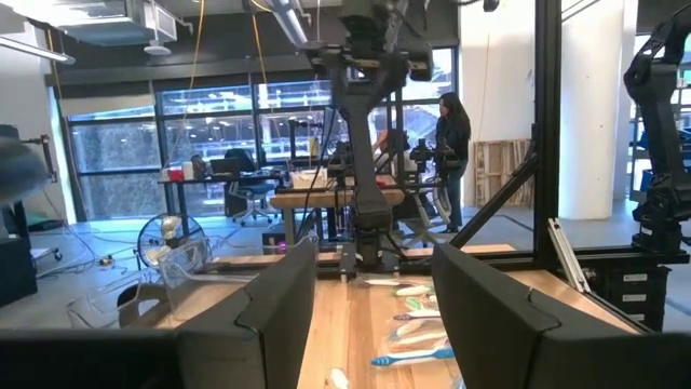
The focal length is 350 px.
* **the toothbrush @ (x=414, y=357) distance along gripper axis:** 246 millimeters
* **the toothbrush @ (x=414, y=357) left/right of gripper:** right
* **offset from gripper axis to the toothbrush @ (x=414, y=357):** 72 millimeters to the right, 281 millimeters down
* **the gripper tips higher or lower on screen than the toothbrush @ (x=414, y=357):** higher
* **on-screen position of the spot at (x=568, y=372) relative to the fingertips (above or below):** below
